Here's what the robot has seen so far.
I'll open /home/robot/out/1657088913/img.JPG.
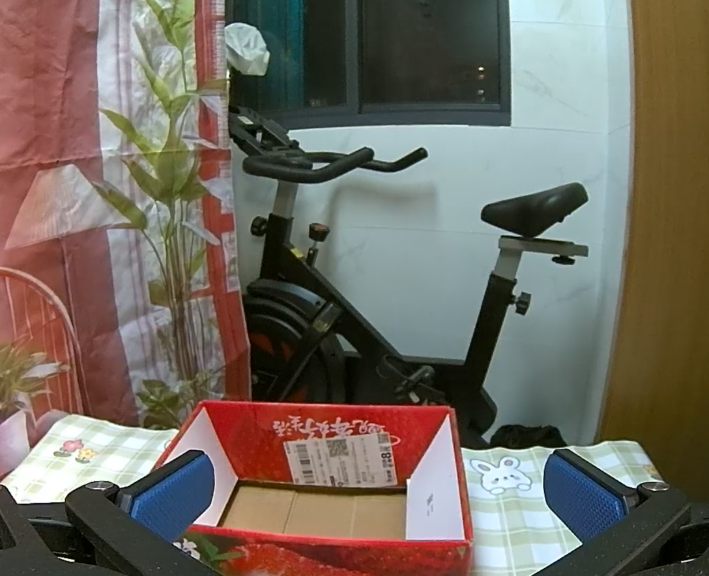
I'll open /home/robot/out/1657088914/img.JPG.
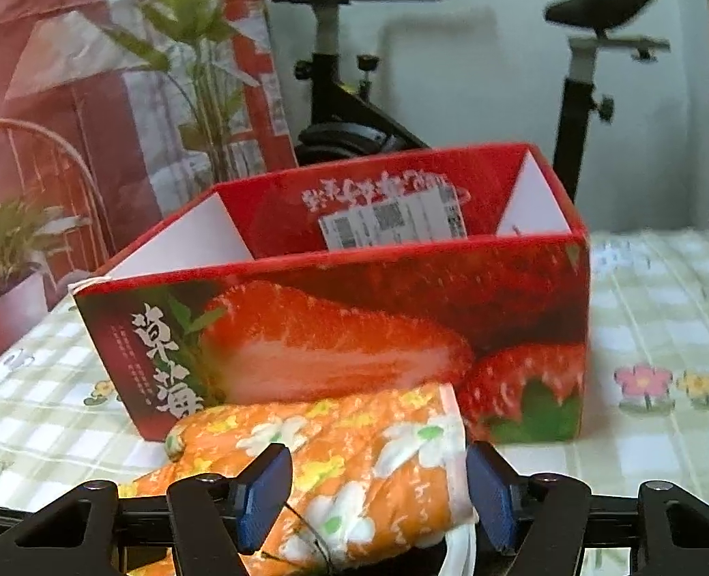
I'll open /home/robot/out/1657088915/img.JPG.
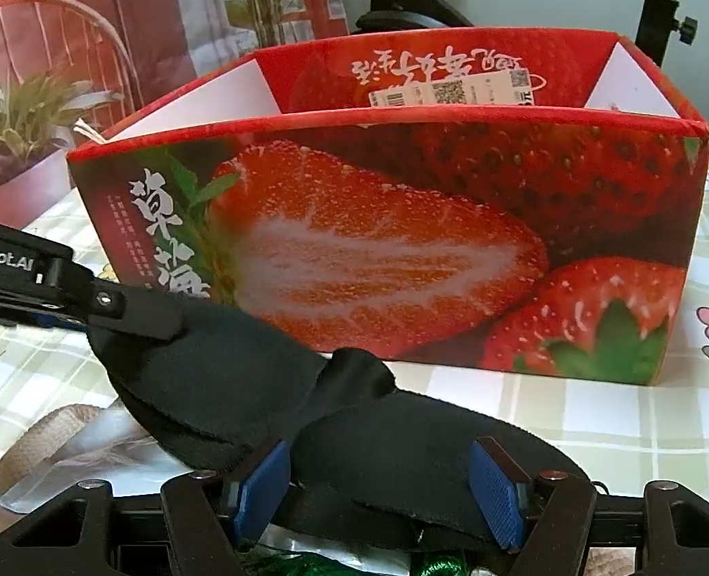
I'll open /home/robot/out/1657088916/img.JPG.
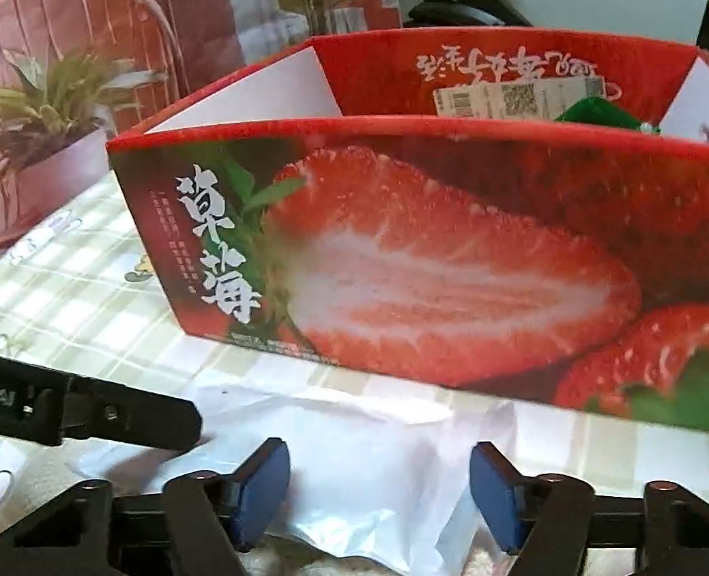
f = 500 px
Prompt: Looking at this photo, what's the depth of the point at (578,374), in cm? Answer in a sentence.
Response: The estimated depth of the point at (578,374) from the camera is 19.5 centimetres.

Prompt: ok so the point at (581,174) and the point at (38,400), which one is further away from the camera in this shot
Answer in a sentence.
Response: Between the point at (581,174) and the point at (38,400), the one lying at greater depth is the point at (581,174).

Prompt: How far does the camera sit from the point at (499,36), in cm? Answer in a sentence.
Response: The camera depth at the point at (499,36) is 32.7 centimetres.

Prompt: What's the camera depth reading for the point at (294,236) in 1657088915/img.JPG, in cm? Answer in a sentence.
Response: Measured from the camera, the point at (294,236) in 1657088915/img.JPG is 22.9 centimetres away.

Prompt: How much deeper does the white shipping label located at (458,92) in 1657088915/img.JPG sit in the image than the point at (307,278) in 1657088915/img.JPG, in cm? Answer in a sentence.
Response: The front-to-back separation from the point at (307,278) in 1657088915/img.JPG back to the white shipping label located at (458,92) in 1657088915/img.JPG is 13.5 centimetres.

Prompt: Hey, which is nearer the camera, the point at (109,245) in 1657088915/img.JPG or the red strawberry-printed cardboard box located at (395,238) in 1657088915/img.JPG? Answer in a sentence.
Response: Of the point at (109,245) in 1657088915/img.JPG and the red strawberry-printed cardboard box located at (395,238) in 1657088915/img.JPG, the one in front from the camera's view is the red strawberry-printed cardboard box located at (395,238) in 1657088915/img.JPG.

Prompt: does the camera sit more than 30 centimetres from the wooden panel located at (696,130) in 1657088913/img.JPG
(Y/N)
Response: Y.

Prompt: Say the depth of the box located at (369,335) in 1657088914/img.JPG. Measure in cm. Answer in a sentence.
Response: The distance between the camera and the box located at (369,335) in 1657088914/img.JPG comes out to 26.3 centimetres.

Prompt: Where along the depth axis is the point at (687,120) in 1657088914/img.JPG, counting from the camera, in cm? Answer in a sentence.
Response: The camera sees the point at (687,120) in 1657088914/img.JPG at a depth of 101.9 centimetres.

